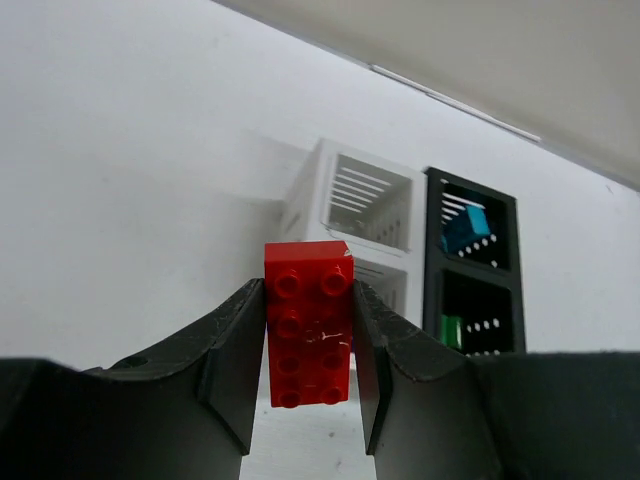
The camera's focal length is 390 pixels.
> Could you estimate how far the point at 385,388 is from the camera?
Roughly 7 centimeters
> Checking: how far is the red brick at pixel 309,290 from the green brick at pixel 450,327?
Roughly 29 centimeters
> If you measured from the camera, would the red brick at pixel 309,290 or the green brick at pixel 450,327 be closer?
The red brick
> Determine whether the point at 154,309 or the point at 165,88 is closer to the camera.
The point at 154,309
